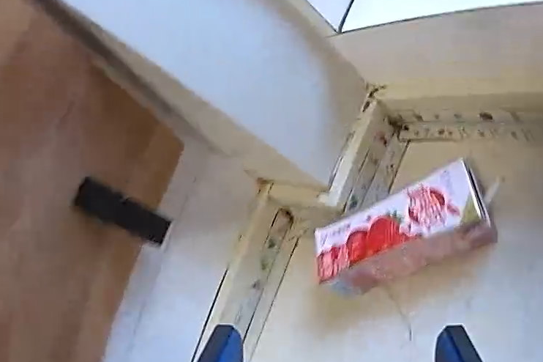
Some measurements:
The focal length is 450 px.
Prompt: how wide is the strawberry milk carton, more than 10 cm? (yes/no)
Response: No

Prompt: Camera-to-strawberry milk carton range, in centimeters?
Response: Roughly 30.3 cm

